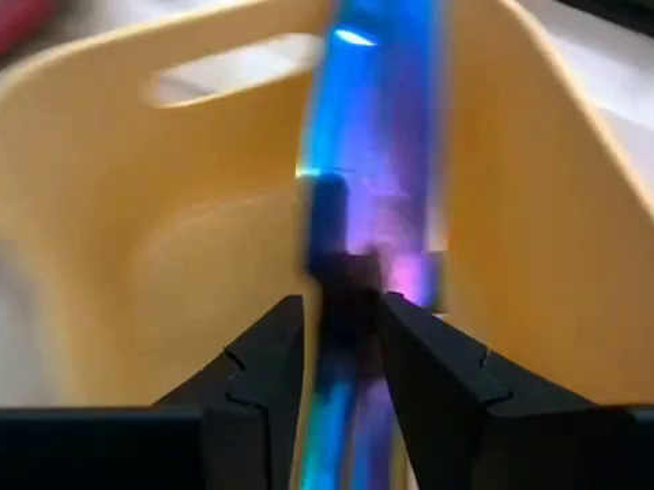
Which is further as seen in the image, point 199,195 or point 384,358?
point 199,195

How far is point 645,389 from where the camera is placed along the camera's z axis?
0.112 m

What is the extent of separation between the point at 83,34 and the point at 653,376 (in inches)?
9.78

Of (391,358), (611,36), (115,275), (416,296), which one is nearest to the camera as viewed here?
(391,358)

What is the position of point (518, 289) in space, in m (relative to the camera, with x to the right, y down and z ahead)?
(0.063, 0.015, 0.147)

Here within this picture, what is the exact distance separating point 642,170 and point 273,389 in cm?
20.9

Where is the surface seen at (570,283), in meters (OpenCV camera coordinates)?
(0.068, 0.011, 0.126)

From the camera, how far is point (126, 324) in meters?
0.151

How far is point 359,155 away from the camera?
0.108 metres

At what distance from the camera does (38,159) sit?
107 mm

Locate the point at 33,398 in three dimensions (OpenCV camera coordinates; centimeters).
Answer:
(-10.3, 5.4, 15.1)

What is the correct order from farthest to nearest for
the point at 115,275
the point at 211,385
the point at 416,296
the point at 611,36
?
the point at 611,36 > the point at 115,275 > the point at 416,296 > the point at 211,385

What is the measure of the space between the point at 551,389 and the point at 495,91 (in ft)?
0.322

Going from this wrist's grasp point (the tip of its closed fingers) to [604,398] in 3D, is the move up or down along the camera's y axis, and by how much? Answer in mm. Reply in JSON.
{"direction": "down", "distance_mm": 23}

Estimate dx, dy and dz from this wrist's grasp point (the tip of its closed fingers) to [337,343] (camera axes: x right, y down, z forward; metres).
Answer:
(-0.004, 0.006, 0.001)

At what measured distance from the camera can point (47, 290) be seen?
0.111 m

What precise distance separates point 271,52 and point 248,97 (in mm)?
84

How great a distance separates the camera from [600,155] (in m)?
0.110

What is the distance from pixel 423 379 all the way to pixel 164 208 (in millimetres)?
119

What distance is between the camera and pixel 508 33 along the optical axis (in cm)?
12.0

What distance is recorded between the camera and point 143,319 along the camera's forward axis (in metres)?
0.157

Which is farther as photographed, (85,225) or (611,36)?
(611,36)

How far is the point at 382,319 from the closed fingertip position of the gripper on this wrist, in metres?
0.011

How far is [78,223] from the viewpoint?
0.126 m

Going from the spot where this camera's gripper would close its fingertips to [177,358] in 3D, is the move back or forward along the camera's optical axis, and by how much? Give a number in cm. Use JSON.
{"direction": "forward", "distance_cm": 4.6}

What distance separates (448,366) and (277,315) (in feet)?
0.124

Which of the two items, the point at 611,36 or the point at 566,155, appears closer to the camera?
the point at 566,155
